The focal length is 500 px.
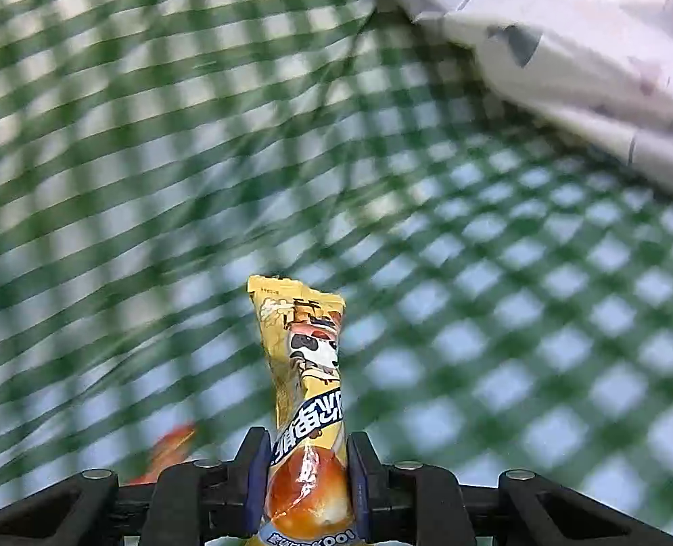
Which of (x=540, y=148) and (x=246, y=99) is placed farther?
(x=540, y=148)

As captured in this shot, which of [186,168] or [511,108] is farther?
[511,108]

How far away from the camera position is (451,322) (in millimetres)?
391

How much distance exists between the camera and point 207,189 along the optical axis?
20.32 inches

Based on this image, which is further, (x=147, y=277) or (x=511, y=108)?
(x=511, y=108)

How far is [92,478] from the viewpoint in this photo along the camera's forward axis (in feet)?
0.27

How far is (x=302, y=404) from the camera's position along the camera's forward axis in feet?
0.42

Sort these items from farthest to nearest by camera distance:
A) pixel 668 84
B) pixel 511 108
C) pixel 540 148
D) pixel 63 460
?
pixel 511 108 > pixel 540 148 > pixel 668 84 > pixel 63 460

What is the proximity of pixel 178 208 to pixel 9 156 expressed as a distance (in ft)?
0.66

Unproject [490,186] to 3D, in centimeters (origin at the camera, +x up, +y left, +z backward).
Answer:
(10.1, -17.6, -55.9)

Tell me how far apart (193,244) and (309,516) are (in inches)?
17.27

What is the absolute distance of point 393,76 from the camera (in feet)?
2.00

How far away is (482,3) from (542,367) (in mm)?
451

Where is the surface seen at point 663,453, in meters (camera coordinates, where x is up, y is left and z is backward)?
(-0.100, -0.194, -0.237)

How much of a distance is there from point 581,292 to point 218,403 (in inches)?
11.87

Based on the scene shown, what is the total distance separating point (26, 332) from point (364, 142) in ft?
1.42

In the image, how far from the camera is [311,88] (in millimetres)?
567

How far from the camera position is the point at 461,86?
0.65 meters

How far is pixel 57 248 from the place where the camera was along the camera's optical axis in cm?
46.6

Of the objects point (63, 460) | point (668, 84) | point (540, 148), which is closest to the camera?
point (63, 460)

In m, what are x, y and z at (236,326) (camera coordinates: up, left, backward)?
(-0.048, 0.090, -0.450)

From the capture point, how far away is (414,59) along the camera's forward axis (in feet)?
2.03

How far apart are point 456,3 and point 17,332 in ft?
2.03
